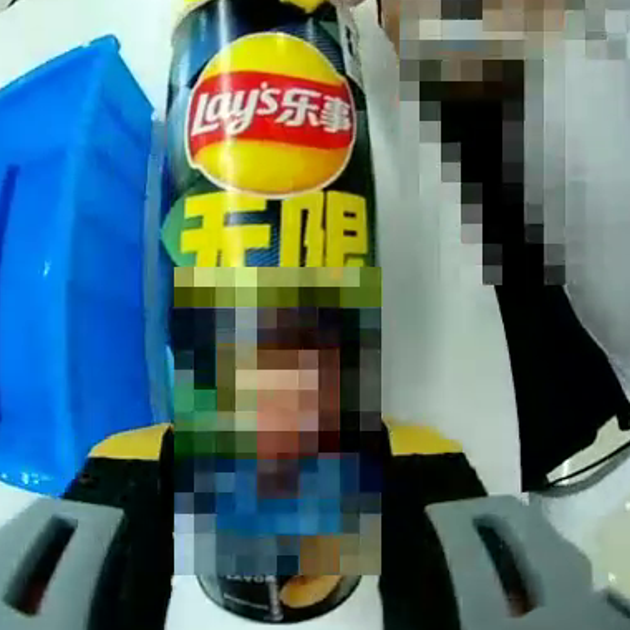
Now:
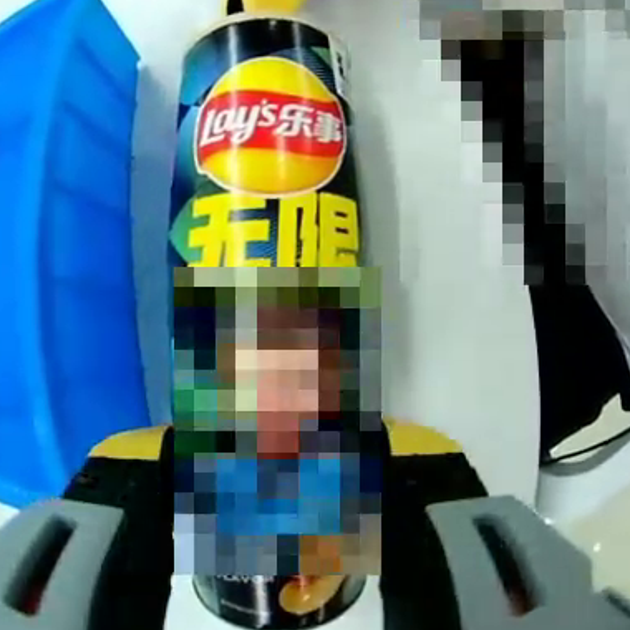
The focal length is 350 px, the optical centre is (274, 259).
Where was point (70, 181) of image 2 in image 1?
[90, 212]
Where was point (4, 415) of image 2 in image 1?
[16, 420]
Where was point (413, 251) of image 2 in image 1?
[391, 278]
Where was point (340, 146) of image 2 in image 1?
moved
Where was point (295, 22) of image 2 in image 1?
moved
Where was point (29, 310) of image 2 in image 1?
[52, 313]
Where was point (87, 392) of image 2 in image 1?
[96, 390]
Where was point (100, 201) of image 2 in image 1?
[116, 231]
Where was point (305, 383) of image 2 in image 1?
moved
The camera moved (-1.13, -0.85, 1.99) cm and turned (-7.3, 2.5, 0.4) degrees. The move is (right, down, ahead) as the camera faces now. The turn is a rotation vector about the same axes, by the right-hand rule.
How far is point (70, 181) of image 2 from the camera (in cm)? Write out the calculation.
Same point in image 1: (90, 212)
Lens distortion: too large to triangulate
Depth ≈ 10.7 cm
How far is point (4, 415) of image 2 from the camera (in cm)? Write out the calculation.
Same point in image 1: (16, 420)
Lens distortion: too large to triangulate
Depth ≈ 15.4 cm
